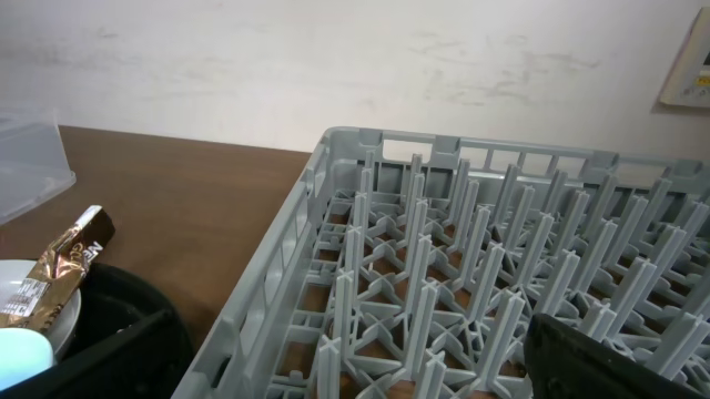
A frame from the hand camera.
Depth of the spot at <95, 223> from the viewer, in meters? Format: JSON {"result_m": 0.331}
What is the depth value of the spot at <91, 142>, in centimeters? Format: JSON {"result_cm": 64.8}
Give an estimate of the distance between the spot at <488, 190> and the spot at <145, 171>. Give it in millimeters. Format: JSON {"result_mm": 508}
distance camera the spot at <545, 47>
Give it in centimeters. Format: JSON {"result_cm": 51.8}
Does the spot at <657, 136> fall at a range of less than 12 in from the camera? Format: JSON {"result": false}
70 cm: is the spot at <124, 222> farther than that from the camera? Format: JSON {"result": false}
